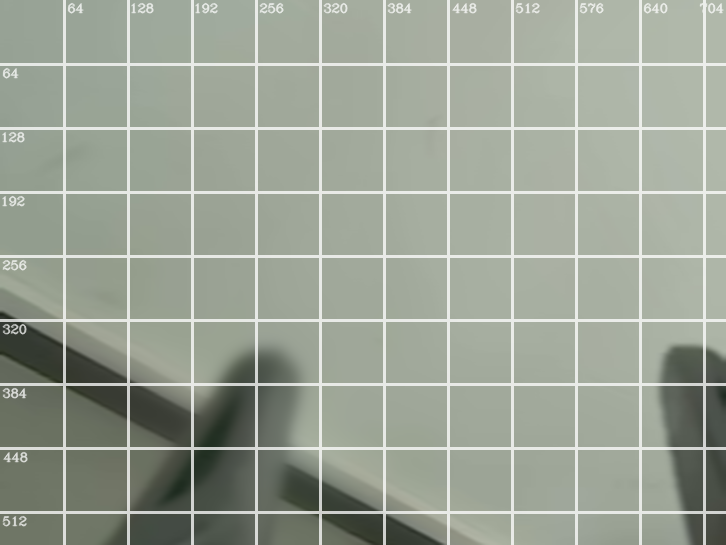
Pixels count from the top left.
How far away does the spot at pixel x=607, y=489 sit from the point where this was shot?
Looks like 32.9 in.
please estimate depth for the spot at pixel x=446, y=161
26.9 in.
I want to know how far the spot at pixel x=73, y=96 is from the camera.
The camera is 26.8 in from the spot at pixel x=73, y=96.
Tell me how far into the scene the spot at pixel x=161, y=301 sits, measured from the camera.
About 30.0 in from the camera.
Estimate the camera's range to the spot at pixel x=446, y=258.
Looks like 28.5 in.
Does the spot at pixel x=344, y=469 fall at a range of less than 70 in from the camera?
yes
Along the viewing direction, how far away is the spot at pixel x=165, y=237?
About 28.9 in from the camera.
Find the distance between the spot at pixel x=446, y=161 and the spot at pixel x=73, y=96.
That's roughly 10.8 in.
